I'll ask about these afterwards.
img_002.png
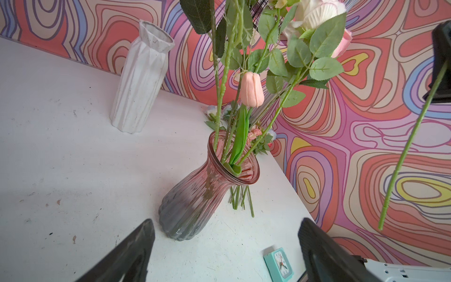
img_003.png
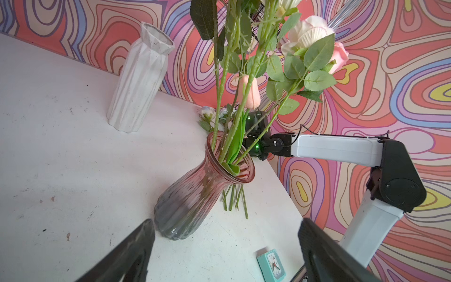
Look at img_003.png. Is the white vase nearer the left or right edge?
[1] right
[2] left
2
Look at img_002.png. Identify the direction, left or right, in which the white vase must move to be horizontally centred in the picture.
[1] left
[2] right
2
